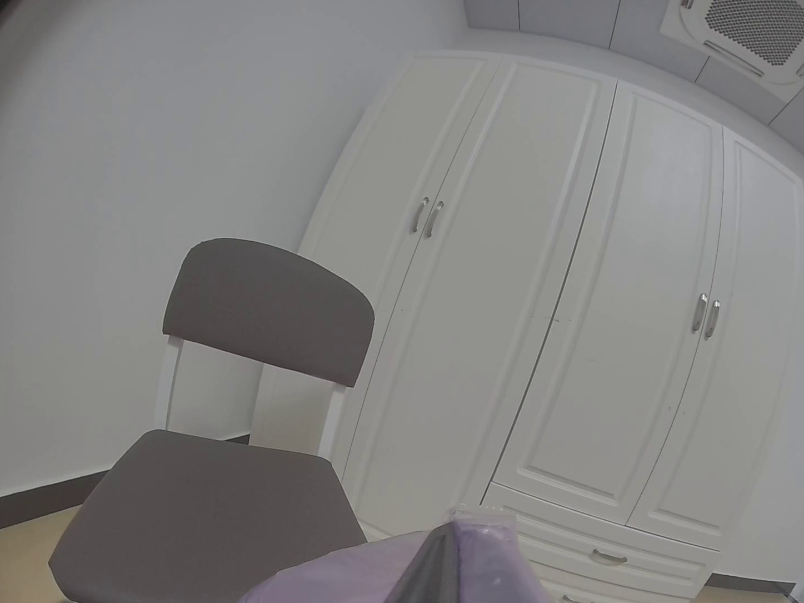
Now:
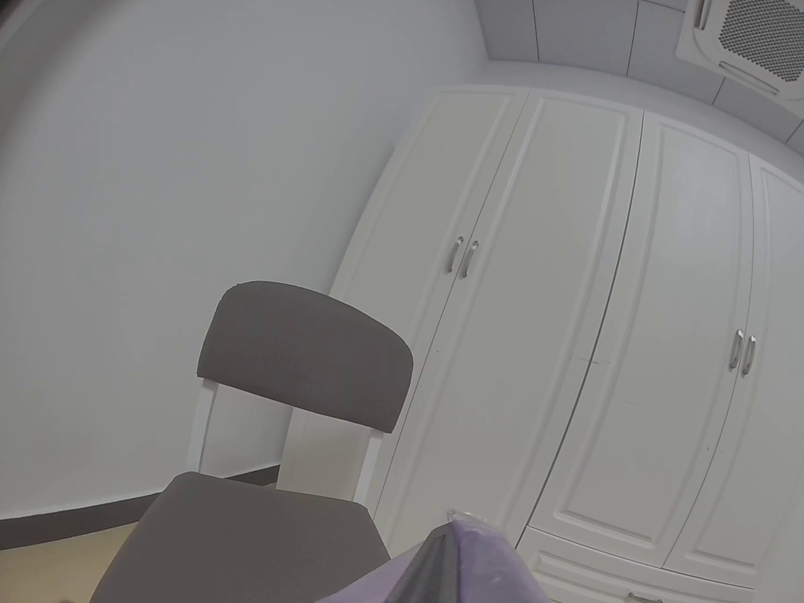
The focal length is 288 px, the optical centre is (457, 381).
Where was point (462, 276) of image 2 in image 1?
[427, 236]
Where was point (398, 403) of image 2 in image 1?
[360, 357]
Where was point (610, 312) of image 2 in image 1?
[573, 272]
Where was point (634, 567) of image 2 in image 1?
[597, 524]
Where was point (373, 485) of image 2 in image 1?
[338, 441]
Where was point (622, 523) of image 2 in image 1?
[585, 479]
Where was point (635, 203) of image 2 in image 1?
[602, 167]
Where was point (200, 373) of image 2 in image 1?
[166, 329]
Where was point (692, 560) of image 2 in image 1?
[656, 518]
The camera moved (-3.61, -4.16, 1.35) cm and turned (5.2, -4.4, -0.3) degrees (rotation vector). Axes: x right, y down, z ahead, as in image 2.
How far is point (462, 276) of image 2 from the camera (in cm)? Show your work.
In image 1: (427, 236)
Lens distortion: too large to triangulate
Depth: about 74.4 cm
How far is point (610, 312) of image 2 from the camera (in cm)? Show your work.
In image 1: (573, 272)
Lens distortion: too large to triangulate
Depth: about 64.8 cm
